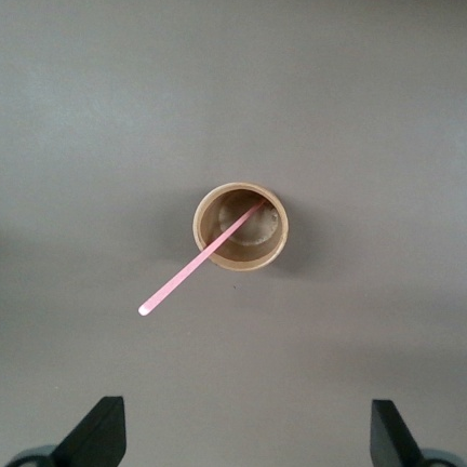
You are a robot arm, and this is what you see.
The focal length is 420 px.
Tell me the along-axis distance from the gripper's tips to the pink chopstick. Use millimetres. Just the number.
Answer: 181
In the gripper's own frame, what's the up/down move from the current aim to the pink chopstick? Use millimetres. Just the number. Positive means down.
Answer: -32
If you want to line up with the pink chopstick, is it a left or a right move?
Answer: left
